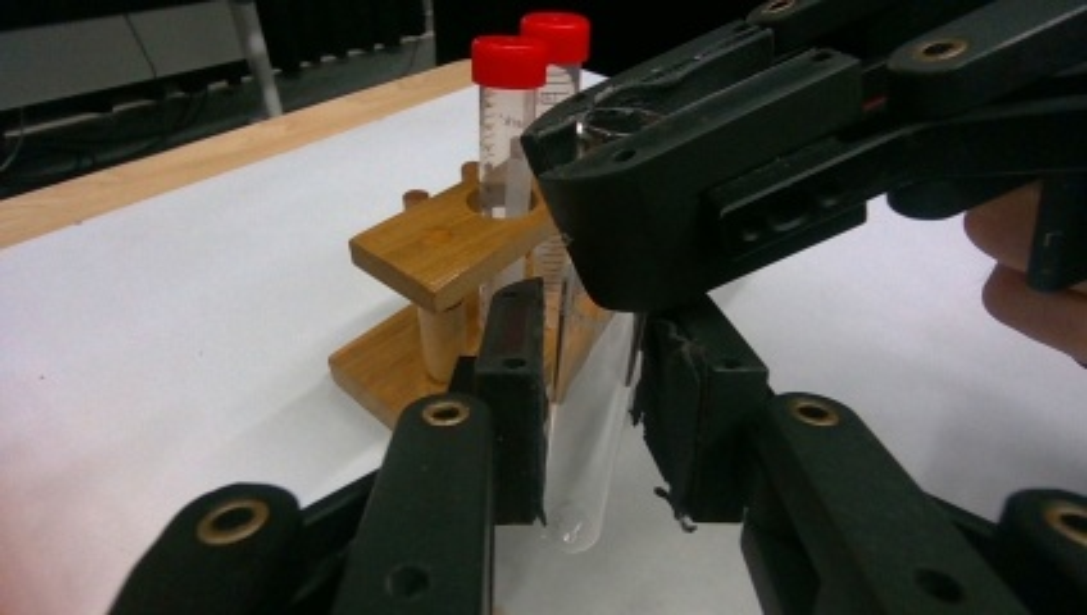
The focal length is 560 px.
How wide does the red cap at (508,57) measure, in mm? Somewhere near 14 millimeters.
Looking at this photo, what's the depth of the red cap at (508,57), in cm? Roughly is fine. Roughly 15 centimeters from the viewpoint.
